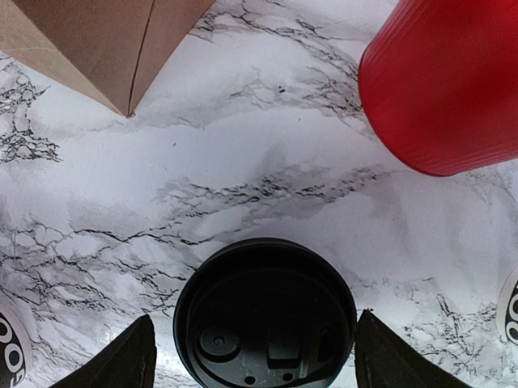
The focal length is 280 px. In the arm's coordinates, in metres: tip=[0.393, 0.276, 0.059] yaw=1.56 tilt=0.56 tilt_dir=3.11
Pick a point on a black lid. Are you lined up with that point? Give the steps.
Black lid: pixel (265, 313)
Where the gripper would land: (254, 325)
Error right in the image ≈ 0.004 m
Error up in the image ≈ 0.005 m
Image right, in the arm's axes = (cos(yaw), sin(yaw)) = (cos(1.56), sin(1.56)) = (0.011, 1.000)
Image up, in the arm's axes = (-sin(yaw), cos(yaw)) = (-1.000, 0.011)
Move = error right × image right + error up × image up = 0.004 × (0.011, 1.000) + 0.005 × (-1.000, 0.011) = (-0.005, 0.004) m
Target = tip + move = (0.393, 0.276) + (-0.005, 0.004) = (0.388, 0.280) m
Length of the move = √((-0.005)² + 0.004²) = 0.006 m
Lined up (within 0.02 m)? 0.006 < 0.02, so yes
